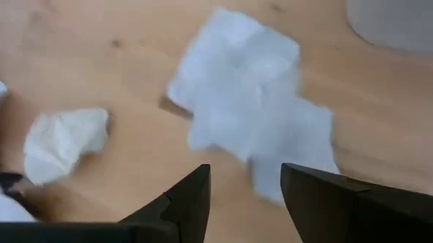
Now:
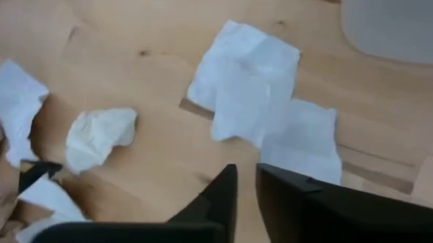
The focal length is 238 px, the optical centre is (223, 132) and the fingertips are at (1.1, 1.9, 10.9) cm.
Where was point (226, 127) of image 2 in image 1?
[205, 133]
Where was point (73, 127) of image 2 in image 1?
[31, 132]
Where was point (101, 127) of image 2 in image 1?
[66, 131]
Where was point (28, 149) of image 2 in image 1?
out of view
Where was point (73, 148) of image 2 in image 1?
[32, 155]
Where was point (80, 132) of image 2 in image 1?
[40, 137]
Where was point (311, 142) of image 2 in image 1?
[305, 148]
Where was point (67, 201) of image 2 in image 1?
[26, 217]
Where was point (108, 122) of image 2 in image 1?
[75, 125]
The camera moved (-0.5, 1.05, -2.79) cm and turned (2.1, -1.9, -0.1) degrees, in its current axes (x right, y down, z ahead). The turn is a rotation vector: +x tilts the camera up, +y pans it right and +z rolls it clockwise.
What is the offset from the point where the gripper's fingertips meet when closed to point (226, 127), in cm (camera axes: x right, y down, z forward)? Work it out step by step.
Match in image 1: (205, 133)
Lens distortion: small
With the camera's turn undone = (205, 133) rotated by (-2.1, 1.9, 0.1) degrees = (213, 142)
Shift in y = 142 - 127 = 15 px
Pixels from centre = 142 - 132 = 10 px
Depth = (focal length * move down - pixels from centre * move ahead) / shift = (238 * 1.05 - 10 * (-2.79)) / 15 = (249.9 - (-27.9)) / 15 = 277.8 / 15 = 18.5 cm
Right of the camera = (x - centre x) * depth / focal length = (226 - 223) * 18.5 / 238 = 0.2 cm
Down from the camera = (y - centre y) * depth / focal length = (127 - 132) * 18.5 / 238 = -0.4 cm
Offset = (right, down, depth) - fingertips = (0.2, -0.4, 18.5) - (1.1, 1.9, 10.9) = (-0.9, -2.3, 7.6) cm
Between the fingers? no
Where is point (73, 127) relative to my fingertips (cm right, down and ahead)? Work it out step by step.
Match in image 1: (31, 132)
Lens distortion: small
With the camera's turn undone = (31, 132) rotated by (-2.1, 1.9, 0.1) degrees = (44, 140)
Shift in x = 44 - 73 = -29 px
Pixels from centre = 44 - 223 = -179 px
Depth = (focal length * move right - pixels from centre * move ahead) / shift = (238 * (-0.5) - (-179) * (-2.79)) / (-29) = (-119 - 499.41) / (-29) = -618.41 / (-29) = 21.3 cm
Right of the camera ~ -13.6 cm
Down from the camera ~ -0.4 cm
Offset = (right, down, depth) - fingertips = (-13.6, -0.4, 21.3) - (1.1, 1.9, 10.9) = (-14.7, -2.3, 10.4) cm
Between the fingers? no
